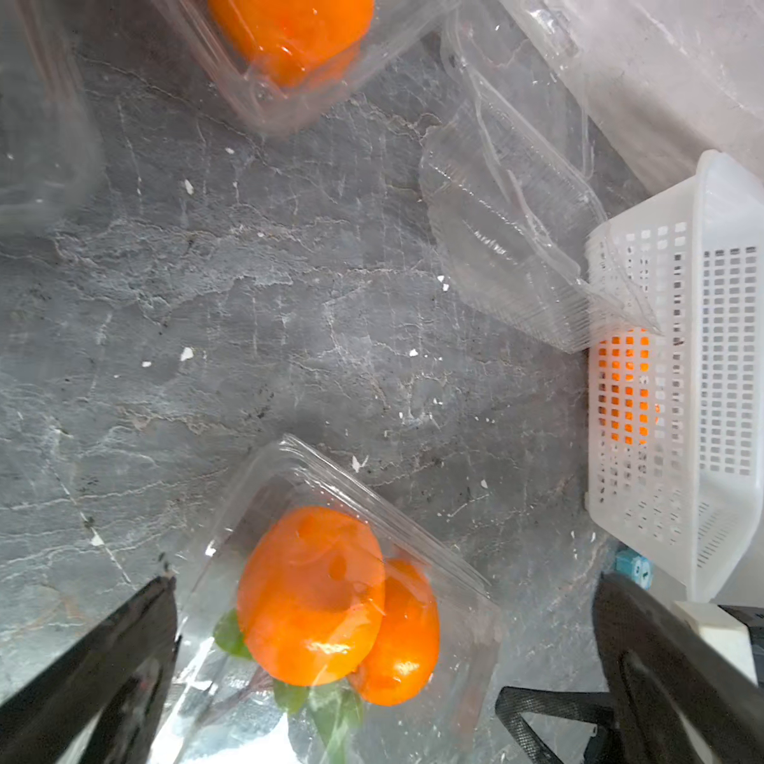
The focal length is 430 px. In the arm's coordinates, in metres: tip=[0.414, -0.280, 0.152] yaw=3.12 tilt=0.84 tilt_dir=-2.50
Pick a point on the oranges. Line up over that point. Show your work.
Oranges: pixel (309, 595)
Spot straight below the gripper: (198, 485)
Offset right in the picture ~ 0.020 m
Offset up in the picture ~ -0.030 m
Picture right, in the arm's axes = (cos(yaw), sin(yaw)) = (cos(3.12), sin(3.12)) = (-1.000, 0.022)
Picture up, in the arm's axes = (-sin(yaw), cos(yaw)) = (-0.022, -1.000)
Move = offset right * picture right + offset up * picture up = 0.020 * (-1.000, 0.022) + (-0.030) * (-0.022, -1.000) = (-0.019, 0.030) m
Goal = tip + move = (0.414, -0.280) + (-0.019, 0.030) = (0.395, -0.250) m
Distance to move = sqrt((-0.019)**2 + 0.030**2) = 0.036 m
Lined up already (within 0.02 m)? 0.036 >= 0.02, so no
